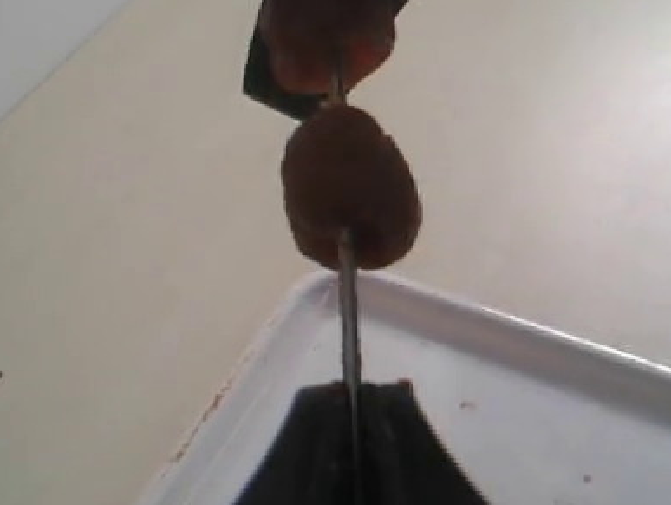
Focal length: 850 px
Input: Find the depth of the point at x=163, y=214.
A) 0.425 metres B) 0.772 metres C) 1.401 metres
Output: A
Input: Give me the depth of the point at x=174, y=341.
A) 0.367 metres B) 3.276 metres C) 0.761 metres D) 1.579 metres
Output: A
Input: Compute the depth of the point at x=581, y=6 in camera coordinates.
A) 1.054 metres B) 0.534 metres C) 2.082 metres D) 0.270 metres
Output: B
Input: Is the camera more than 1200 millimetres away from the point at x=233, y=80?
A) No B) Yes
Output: A
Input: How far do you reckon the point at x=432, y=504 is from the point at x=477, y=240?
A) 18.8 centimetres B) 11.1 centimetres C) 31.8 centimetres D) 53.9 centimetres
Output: C
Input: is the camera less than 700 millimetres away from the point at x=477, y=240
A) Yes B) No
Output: A
